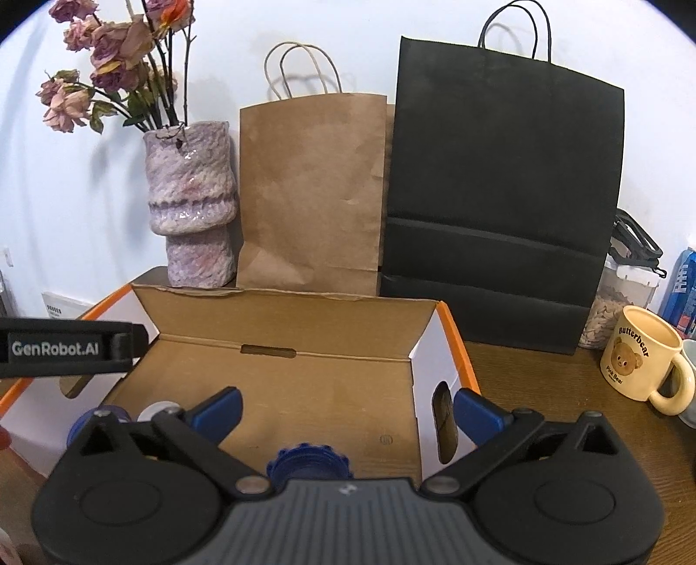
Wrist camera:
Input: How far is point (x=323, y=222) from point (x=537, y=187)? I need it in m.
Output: Around 0.247 meters, point to point.
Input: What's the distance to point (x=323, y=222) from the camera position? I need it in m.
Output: It's roughly 0.378 meters from the lens.
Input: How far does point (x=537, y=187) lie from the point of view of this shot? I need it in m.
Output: About 0.266 meters.
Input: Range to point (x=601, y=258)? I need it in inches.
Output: I'd say 10.7 inches.
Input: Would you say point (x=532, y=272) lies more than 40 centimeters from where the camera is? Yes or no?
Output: no
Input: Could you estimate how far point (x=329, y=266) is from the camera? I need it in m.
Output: 0.395 meters.
